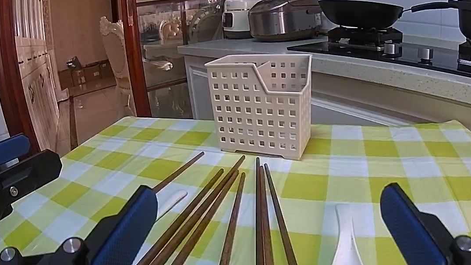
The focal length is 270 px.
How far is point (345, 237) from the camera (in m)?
0.230
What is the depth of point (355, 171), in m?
0.362
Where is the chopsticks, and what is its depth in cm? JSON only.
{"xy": [226, 240], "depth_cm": 25.3}
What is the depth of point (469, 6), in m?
0.531
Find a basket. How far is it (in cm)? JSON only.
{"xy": [259, 108], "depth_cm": 39.2}
